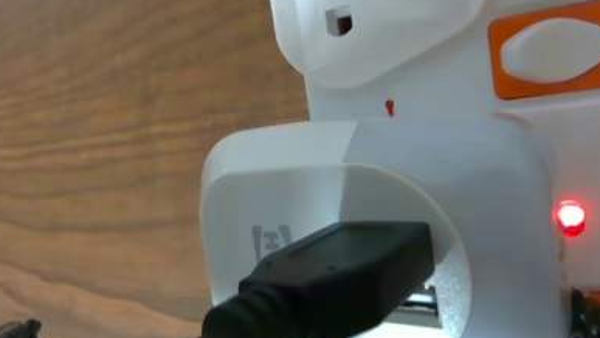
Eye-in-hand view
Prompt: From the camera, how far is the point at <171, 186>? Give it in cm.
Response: around 18.6 cm

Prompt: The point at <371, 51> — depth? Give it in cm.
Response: around 10.6 cm

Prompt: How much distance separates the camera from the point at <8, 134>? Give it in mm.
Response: around 241 mm

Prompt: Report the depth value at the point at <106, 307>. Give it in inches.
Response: around 8.7 in

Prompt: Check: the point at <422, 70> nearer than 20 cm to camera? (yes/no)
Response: yes

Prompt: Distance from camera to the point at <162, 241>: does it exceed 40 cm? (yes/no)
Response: no

